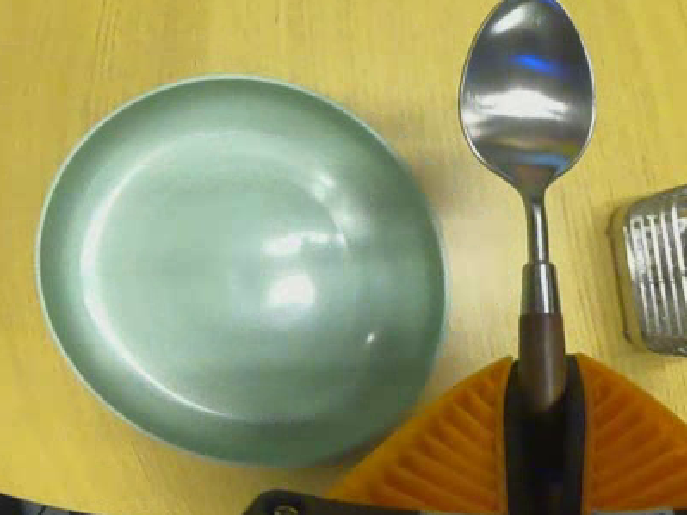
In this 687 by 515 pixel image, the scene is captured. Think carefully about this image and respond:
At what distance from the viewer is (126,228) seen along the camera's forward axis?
10.77 inches

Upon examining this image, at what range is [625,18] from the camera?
0.993ft

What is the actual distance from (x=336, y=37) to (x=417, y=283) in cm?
16.3

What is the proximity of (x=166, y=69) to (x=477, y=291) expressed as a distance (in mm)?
222

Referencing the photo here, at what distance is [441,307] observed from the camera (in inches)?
10.13

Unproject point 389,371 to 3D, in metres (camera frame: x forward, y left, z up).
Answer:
(0.269, -0.019, -0.064)

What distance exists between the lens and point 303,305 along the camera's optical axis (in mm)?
279

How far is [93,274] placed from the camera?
10.67 inches

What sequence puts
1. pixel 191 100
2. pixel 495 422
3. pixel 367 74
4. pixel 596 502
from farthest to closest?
1. pixel 367 74
2. pixel 191 100
3. pixel 495 422
4. pixel 596 502

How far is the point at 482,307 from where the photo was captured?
0.291 meters

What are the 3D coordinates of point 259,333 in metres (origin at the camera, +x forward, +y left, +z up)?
(0.277, 0.044, -0.044)

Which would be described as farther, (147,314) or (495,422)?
(147,314)

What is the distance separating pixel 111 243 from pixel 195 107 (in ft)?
0.300

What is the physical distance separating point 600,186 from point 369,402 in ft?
0.630

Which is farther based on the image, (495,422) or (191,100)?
(191,100)

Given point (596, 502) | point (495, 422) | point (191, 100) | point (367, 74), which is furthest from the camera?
point (367, 74)

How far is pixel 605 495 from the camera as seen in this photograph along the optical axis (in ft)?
0.266

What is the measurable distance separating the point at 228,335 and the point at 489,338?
0.136 m

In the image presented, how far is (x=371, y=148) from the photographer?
260mm

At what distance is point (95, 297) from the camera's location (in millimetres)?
270

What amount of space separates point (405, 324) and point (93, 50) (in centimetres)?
24.7

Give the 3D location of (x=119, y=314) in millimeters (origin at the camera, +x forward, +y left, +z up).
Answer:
(272, 120, -40)

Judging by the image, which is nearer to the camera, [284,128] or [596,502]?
[596,502]
